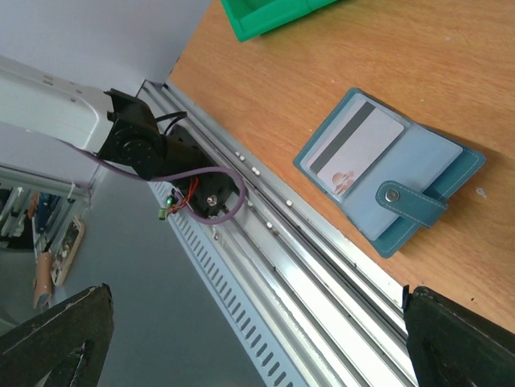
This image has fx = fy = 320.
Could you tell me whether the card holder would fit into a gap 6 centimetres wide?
No
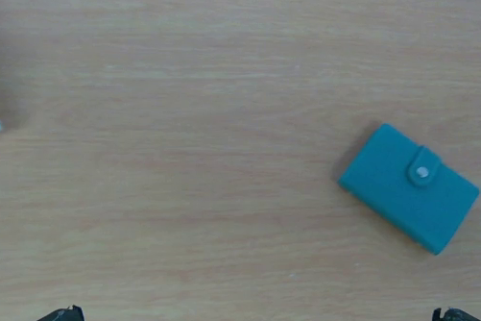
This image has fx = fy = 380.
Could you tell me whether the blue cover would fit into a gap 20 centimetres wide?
Yes
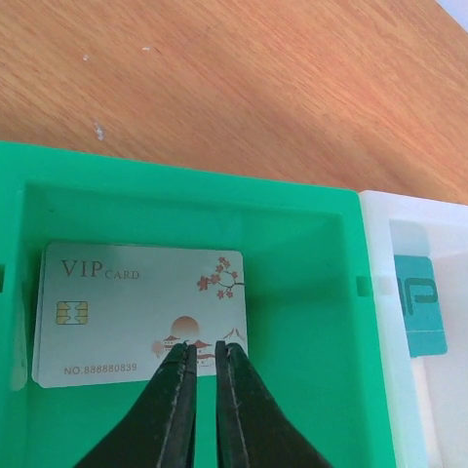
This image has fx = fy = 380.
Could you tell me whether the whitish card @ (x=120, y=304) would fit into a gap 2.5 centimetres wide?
No
